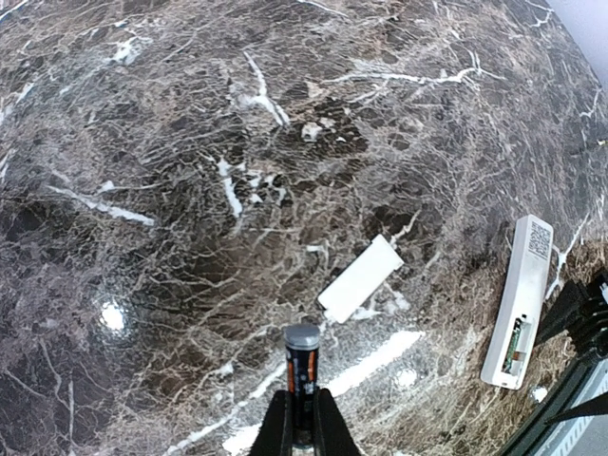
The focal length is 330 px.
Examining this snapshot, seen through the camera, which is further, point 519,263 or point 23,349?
point 519,263

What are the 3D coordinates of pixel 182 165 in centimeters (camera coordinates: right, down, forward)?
(-7.3, -4.1, 20.1)

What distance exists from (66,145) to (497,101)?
0.389 m

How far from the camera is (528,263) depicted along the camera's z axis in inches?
8.81

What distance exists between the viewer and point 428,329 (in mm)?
218

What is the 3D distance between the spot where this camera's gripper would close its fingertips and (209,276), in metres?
0.118

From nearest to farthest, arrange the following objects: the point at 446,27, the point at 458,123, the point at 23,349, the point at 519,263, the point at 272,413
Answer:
the point at 272,413
the point at 23,349
the point at 519,263
the point at 458,123
the point at 446,27

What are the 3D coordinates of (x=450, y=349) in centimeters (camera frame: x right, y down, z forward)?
(11.9, 9.2, 22.0)

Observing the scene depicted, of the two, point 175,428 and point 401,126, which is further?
point 401,126

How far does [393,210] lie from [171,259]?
15.5cm

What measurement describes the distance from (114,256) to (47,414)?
0.128 meters

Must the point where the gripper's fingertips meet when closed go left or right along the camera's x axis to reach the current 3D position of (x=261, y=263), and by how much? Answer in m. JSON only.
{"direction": "left", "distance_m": 0.024}

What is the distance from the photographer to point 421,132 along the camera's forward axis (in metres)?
0.245

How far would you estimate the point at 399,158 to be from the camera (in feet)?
0.773

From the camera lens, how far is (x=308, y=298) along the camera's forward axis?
0.204 m

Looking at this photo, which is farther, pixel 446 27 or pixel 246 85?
pixel 446 27

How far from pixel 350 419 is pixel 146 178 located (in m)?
0.211

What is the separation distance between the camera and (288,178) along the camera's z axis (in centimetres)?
21.4

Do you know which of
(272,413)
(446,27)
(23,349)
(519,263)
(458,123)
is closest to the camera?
(272,413)

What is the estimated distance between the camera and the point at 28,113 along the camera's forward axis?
0.593 ft

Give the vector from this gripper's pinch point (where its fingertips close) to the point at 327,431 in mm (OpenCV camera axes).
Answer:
(5, -6, -25)

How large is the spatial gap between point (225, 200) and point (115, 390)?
144 millimetres

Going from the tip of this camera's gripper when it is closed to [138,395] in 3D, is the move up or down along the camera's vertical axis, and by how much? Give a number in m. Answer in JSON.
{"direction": "down", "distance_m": 0.051}

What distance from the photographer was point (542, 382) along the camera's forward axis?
237 mm

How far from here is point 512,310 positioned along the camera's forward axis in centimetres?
21.5

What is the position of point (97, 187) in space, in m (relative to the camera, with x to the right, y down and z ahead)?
(-0.130, -0.027, 0.187)

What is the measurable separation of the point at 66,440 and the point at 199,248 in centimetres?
17.1
